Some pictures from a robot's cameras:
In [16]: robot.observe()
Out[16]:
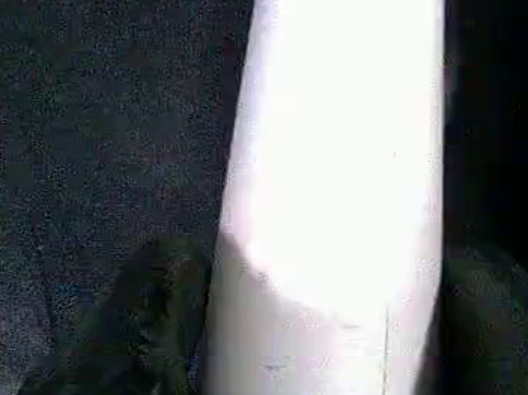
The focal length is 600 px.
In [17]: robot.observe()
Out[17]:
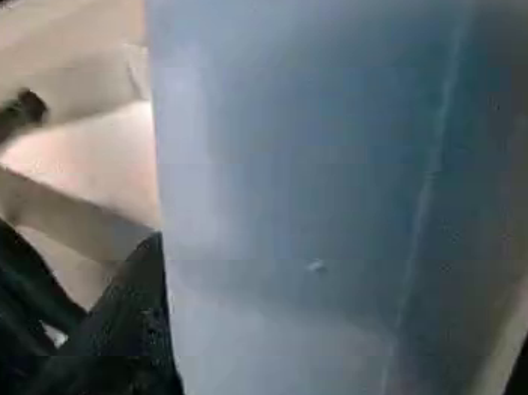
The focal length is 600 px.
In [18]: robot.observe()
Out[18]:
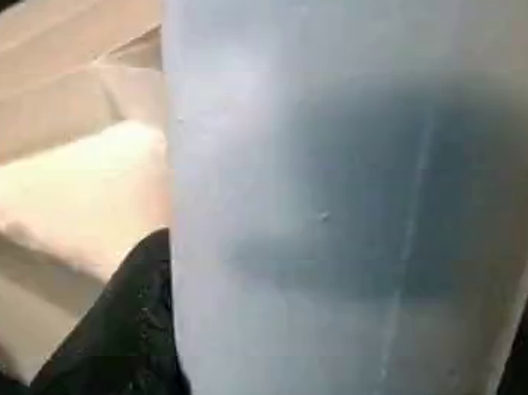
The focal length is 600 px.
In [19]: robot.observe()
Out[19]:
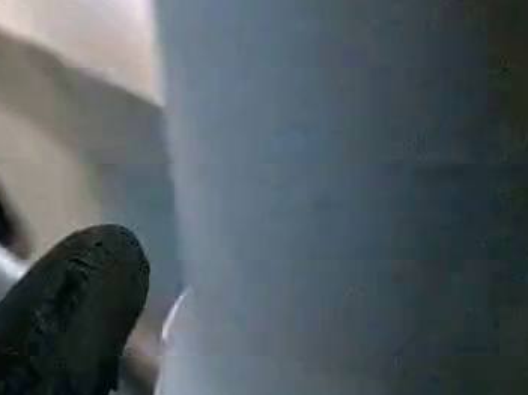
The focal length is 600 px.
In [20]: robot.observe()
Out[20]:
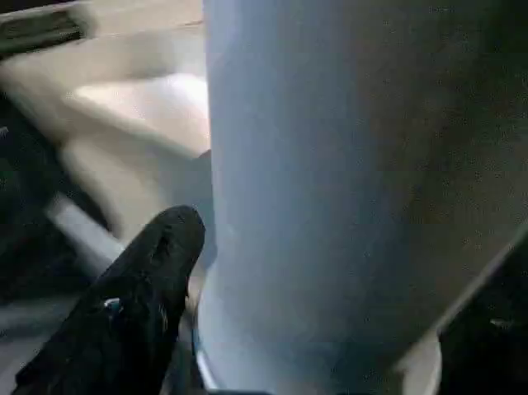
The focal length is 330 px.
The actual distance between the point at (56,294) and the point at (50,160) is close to 3.8 inches.
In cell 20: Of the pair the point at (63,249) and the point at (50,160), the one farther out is the point at (50,160).
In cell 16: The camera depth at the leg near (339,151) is 3.7 inches.
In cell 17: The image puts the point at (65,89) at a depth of 13.2 inches.
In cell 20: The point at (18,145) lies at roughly 7.9 inches from the camera.
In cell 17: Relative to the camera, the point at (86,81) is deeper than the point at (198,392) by 10.6 inches.
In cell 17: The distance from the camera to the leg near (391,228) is 2.0 inches.
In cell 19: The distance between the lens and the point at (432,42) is 1.5 inches.
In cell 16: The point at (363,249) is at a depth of 3.4 inches.
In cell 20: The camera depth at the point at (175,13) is 12.8 inches.
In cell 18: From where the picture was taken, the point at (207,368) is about 2.5 inches away.
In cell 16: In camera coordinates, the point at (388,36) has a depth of 3.9 inches.
